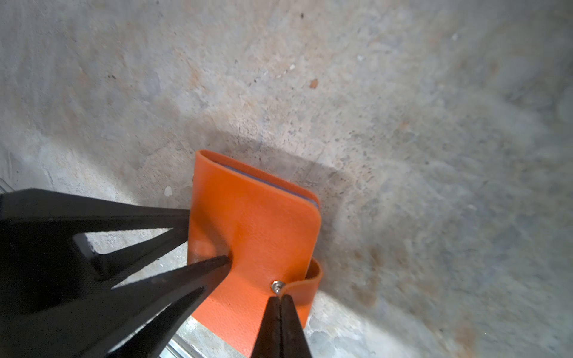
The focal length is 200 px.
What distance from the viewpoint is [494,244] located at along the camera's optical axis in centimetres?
7.4

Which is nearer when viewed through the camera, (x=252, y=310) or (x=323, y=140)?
(x=323, y=140)

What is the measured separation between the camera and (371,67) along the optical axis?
0.077 metres

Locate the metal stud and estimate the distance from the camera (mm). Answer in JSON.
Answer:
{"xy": [275, 286], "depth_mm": 103}

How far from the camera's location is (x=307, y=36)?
0.084 meters

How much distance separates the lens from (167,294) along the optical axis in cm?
7.9

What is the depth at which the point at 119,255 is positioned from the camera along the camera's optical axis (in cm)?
12.0

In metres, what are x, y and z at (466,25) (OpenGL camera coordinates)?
(0.060, 0.050, -0.064)

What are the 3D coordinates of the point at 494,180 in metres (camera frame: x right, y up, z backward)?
(0.076, 0.004, -0.070)

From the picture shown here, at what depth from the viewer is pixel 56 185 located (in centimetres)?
22.5

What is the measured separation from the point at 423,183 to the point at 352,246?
0.128ft

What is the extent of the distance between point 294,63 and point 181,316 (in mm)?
123

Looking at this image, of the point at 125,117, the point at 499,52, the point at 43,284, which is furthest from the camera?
the point at 125,117

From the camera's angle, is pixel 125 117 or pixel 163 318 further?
pixel 125 117

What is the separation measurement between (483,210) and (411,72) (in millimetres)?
53

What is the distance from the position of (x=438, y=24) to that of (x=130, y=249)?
174 mm

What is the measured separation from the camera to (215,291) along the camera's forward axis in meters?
0.120

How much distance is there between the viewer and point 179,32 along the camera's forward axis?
0.110m
